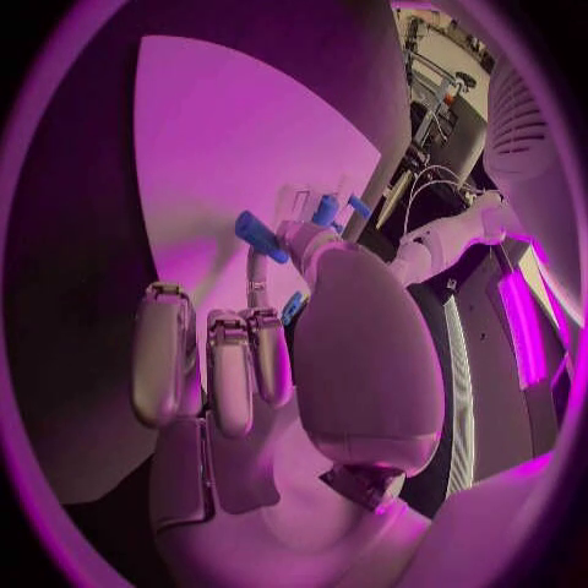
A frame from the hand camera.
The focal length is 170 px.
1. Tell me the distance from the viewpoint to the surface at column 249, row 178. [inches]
Estimated at 4.0 in.
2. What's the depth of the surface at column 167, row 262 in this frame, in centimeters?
8.9 cm, roughly.
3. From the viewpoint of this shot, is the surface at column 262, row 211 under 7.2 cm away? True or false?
False
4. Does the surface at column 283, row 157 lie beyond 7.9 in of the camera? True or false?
False
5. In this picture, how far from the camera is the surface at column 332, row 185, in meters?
Somewhere near 0.194 m.
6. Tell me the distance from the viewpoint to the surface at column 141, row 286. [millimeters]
The surface at column 141, row 286 sits about 82 mm away.
